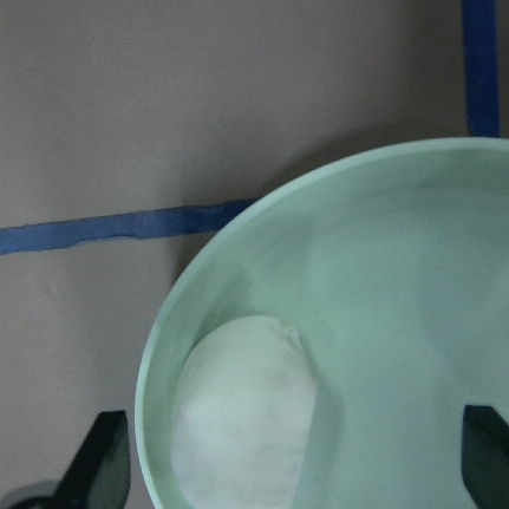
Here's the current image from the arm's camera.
hand lateral shift for the pale green plate at (409, 258): right: 4.1 centimetres
remaining fingertip advance to the pale green plate at (409, 258): 2.8 centimetres
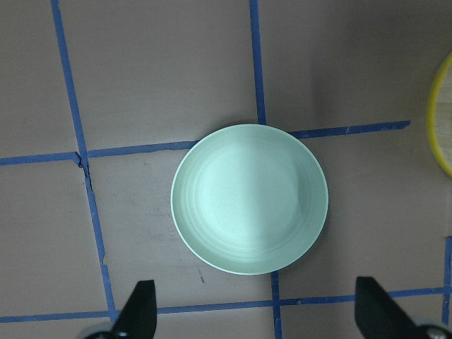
remaining fingertip advance to the pale green plate at (250, 192): 27.9 centimetres
